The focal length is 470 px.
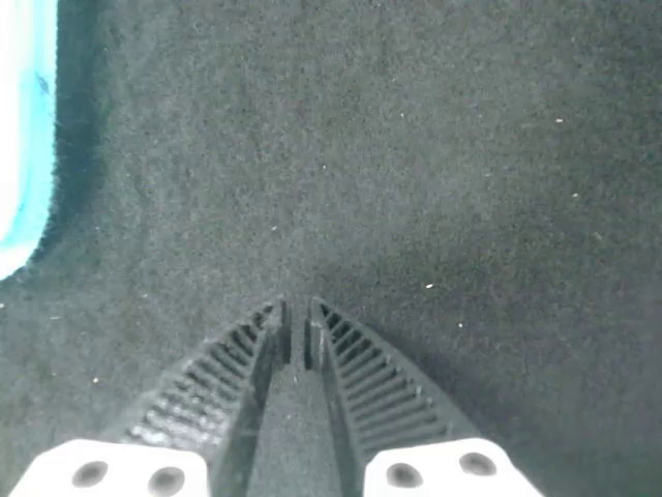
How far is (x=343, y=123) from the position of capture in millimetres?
145

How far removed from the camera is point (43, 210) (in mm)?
147

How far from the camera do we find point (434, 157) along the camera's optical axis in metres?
0.141

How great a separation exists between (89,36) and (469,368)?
16.0cm

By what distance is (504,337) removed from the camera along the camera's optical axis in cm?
13.6

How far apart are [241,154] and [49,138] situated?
62mm

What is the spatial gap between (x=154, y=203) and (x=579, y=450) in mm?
146

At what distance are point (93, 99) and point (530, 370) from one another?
0.159 metres

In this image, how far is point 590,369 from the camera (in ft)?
0.437

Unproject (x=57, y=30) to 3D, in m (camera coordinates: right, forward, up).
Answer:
(-0.089, 0.157, 0.071)

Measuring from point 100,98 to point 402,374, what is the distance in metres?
0.129

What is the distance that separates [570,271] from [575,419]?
0.137ft

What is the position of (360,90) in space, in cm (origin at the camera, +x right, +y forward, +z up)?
(1.1, 14.5, 4.7)

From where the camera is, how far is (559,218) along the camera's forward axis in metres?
0.136

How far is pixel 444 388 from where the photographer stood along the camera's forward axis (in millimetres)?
137

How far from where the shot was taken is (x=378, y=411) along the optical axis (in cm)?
9.2

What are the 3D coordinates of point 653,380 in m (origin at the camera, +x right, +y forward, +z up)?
(0.092, 0.131, -0.038)

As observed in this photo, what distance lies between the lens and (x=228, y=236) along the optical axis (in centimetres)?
14.7
